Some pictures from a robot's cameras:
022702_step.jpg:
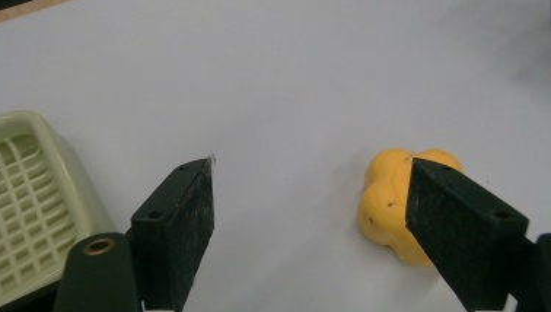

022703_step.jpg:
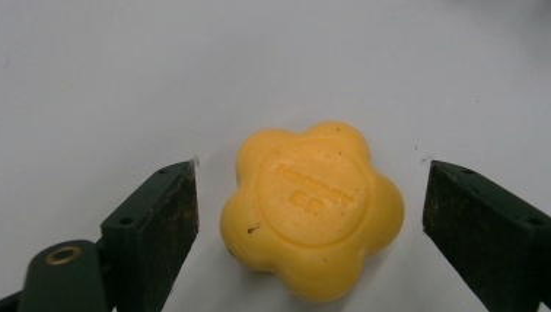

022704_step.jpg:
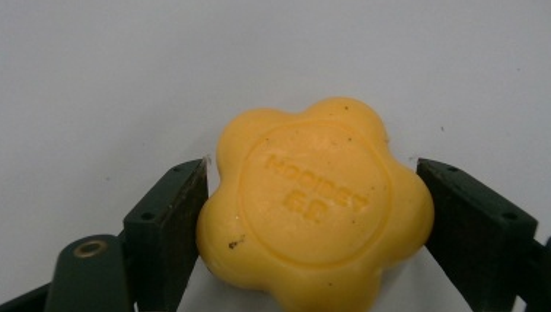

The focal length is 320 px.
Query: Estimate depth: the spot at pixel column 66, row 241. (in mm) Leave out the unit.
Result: 113
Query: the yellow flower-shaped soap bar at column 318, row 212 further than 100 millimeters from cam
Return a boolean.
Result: False
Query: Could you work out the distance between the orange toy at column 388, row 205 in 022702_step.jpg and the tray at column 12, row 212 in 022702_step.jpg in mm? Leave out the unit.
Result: 204
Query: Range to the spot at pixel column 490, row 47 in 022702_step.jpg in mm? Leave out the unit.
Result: 285
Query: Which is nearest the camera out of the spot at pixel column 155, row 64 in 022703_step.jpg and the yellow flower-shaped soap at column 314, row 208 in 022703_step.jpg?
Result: yellow flower-shaped soap at column 314, row 208 in 022703_step.jpg
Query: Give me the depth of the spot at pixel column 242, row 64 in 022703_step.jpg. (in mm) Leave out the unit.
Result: 175
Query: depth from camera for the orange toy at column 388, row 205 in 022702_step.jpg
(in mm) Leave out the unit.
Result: 156
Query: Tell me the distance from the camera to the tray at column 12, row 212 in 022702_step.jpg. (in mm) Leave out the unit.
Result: 175
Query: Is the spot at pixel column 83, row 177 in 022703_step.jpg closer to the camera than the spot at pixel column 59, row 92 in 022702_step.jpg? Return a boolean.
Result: True
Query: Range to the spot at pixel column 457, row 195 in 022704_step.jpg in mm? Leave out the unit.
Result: 76
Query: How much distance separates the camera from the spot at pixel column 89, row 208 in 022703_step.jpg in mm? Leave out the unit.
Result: 141
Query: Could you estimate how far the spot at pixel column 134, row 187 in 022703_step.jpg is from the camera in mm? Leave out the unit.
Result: 145
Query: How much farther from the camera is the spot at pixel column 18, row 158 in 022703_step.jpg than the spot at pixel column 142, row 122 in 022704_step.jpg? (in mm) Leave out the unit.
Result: 22
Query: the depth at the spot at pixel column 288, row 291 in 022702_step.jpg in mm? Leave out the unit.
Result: 164
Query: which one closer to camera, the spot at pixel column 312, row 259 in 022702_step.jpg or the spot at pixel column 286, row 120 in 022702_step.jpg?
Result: spot at pixel column 312, row 259 in 022702_step.jpg
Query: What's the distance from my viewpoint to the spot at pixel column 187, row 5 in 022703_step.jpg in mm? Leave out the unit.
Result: 195
